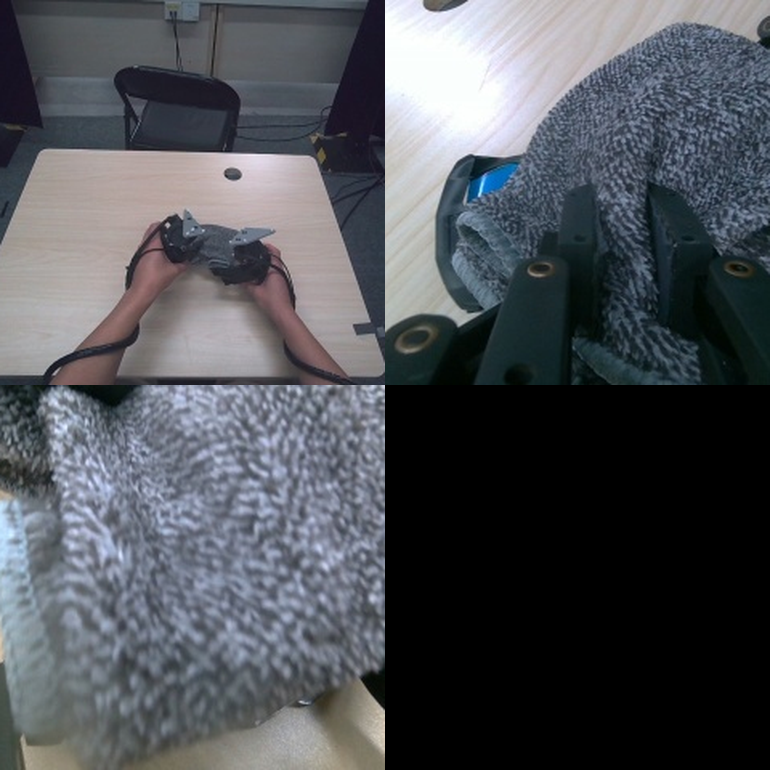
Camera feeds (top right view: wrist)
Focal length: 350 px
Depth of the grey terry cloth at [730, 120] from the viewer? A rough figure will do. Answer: 9 centimetres.
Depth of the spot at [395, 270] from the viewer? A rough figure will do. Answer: 18 centimetres.
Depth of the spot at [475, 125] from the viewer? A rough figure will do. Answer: 21 centimetres.
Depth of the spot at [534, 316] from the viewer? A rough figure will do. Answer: 6 centimetres.
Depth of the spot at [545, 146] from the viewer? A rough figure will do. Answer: 12 centimetres.
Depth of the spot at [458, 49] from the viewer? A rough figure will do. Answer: 25 centimetres.
